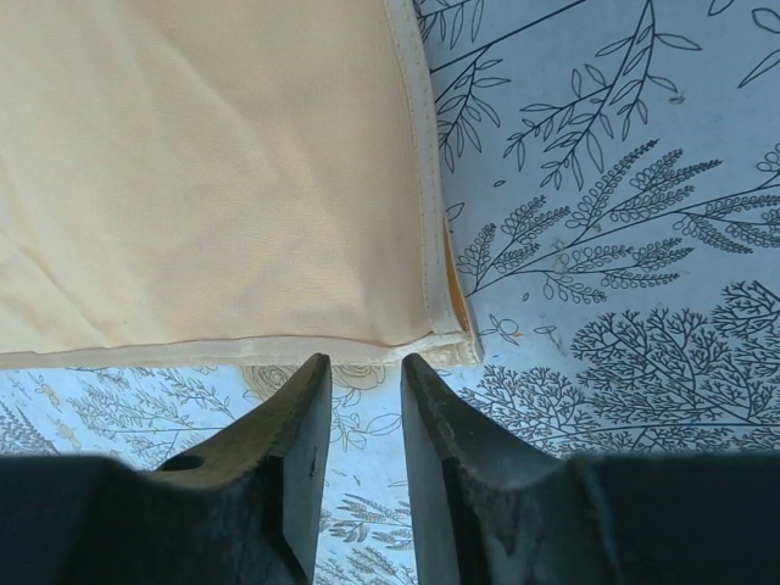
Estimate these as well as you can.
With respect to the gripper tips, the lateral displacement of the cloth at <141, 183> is 3.4 inches to the left.
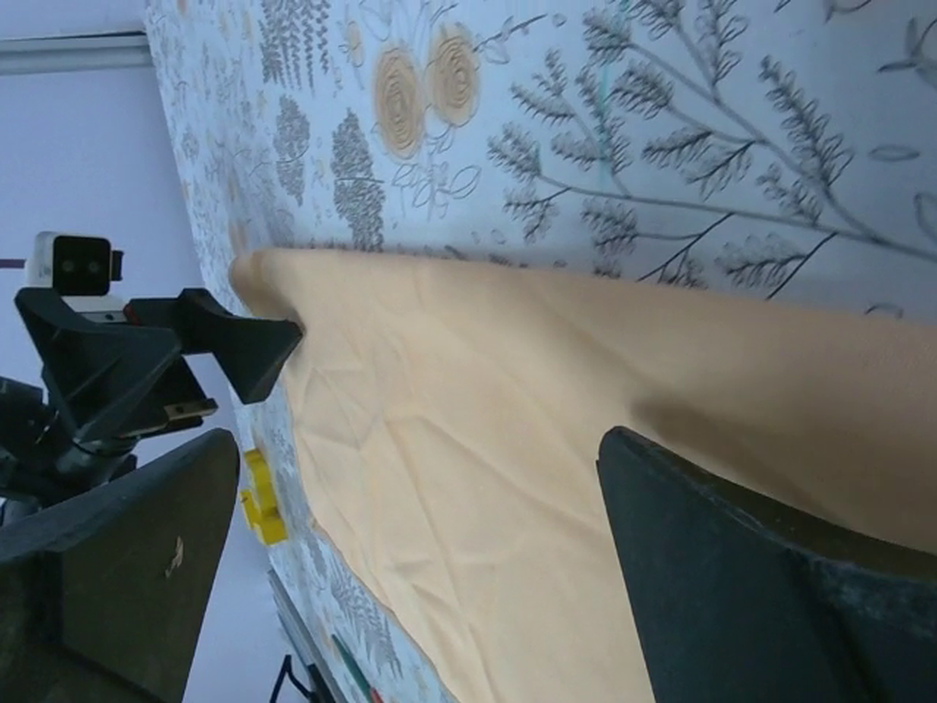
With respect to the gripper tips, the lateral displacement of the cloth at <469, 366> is 0.7 inches to the right.
